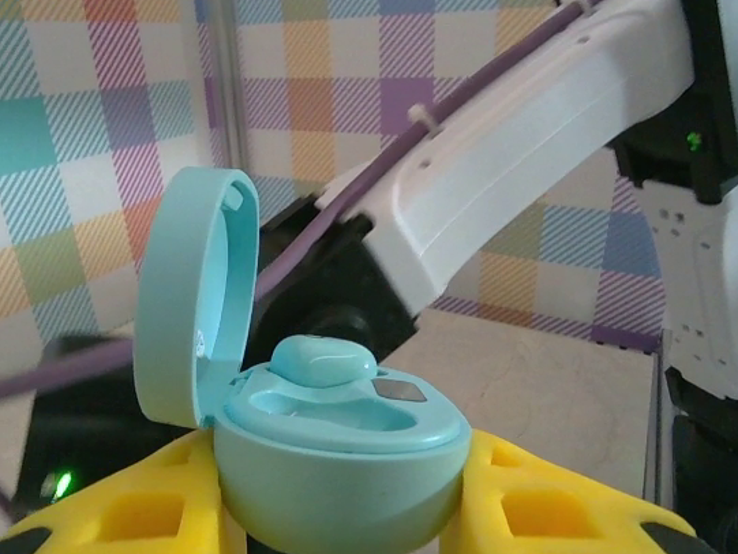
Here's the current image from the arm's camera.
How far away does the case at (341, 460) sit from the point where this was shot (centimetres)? 6.3 centimetres
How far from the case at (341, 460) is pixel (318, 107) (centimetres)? 89.0 centimetres
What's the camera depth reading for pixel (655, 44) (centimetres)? 24.0 centimetres
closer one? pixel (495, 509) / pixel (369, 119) pixel (495, 509)
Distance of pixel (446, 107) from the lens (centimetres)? 24.5 centimetres
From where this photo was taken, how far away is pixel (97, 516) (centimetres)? 6.1 centimetres
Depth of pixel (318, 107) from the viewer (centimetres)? 89.4 centimetres
